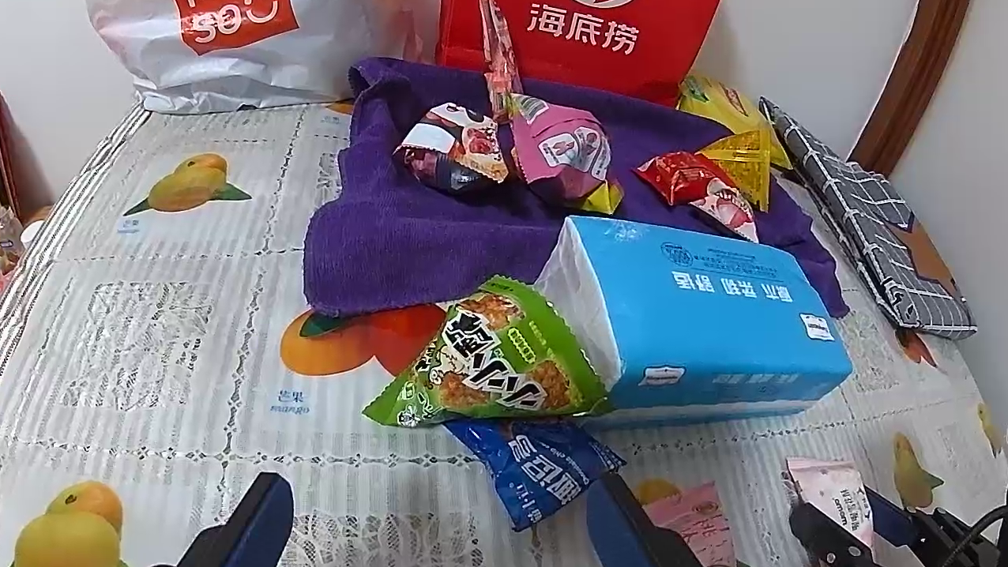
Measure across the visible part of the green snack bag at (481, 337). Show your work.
True size ≈ 4.8 cm
Edge pixels: (478, 288), (486, 418)
Size in the image = √((486 - 478)² + (418 - 288)²) = 130 px
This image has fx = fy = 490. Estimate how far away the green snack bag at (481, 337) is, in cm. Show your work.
Distance = focal length × true size / size in the image = 490 × 4.8 / 130 = 18.1 cm
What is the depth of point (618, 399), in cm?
17.8
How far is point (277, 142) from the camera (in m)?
0.312
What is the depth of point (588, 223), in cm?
20.5
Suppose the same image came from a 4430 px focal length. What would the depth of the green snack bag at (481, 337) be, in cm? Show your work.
Distance = focal length × true size / size in the image = 4430 × 4.8 / 130 = 163.6 cm
